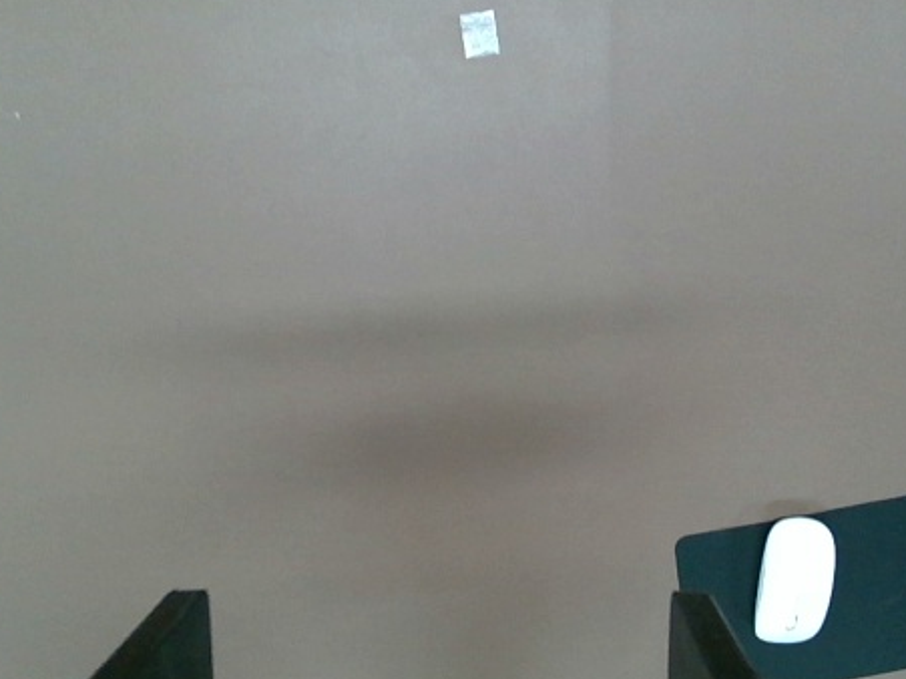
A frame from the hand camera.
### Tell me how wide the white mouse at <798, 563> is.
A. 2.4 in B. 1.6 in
A

